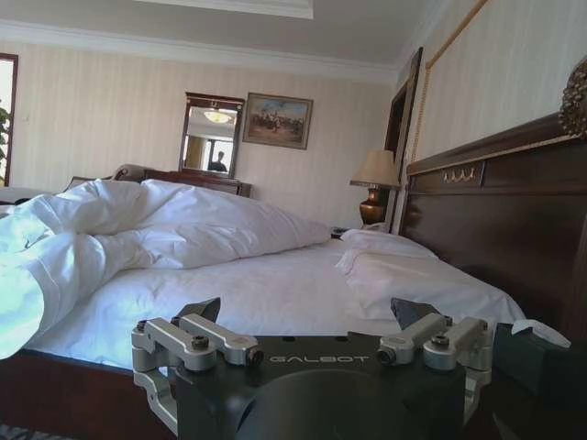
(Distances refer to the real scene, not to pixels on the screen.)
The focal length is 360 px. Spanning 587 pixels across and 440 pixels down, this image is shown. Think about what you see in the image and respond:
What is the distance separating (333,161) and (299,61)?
4.159 feet

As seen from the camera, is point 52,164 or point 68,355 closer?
point 68,355

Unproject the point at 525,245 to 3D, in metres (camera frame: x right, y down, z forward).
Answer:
(0.720, 0.069, 1.076)

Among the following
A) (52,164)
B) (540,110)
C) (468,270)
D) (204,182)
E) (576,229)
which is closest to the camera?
(576,229)

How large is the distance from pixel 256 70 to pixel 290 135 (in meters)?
0.895

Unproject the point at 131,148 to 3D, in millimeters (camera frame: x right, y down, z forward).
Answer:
(-1996, -957, 4579)

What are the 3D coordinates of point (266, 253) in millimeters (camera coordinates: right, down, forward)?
(-94, 137, 1592)

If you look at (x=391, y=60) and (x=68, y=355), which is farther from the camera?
(x=391, y=60)

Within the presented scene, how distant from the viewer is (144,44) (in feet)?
14.622

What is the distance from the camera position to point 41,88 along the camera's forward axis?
4.620 meters

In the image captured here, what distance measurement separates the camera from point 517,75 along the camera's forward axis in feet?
4.355

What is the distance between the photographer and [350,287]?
1.205 meters

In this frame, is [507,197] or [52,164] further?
[52,164]

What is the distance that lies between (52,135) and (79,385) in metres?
4.798

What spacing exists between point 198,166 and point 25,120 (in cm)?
242.1

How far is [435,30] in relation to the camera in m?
2.701

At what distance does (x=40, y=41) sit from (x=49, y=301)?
5264 mm

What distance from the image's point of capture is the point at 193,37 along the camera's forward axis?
416.5 cm

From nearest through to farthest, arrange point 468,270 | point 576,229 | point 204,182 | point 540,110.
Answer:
point 576,229, point 540,110, point 468,270, point 204,182

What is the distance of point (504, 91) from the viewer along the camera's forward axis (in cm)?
141.7

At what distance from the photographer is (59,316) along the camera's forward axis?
80.9cm

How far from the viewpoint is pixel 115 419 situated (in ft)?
2.940

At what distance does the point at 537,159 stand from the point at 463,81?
1037 mm
